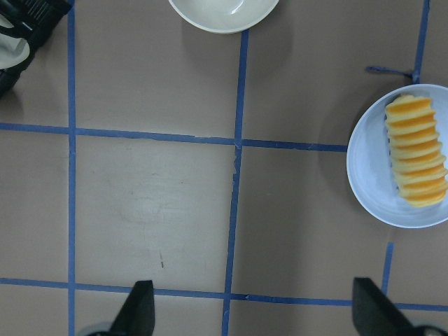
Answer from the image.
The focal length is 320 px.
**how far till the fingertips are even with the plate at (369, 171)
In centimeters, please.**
32.0 cm.

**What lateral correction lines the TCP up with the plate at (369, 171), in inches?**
Right by 7.7 in.

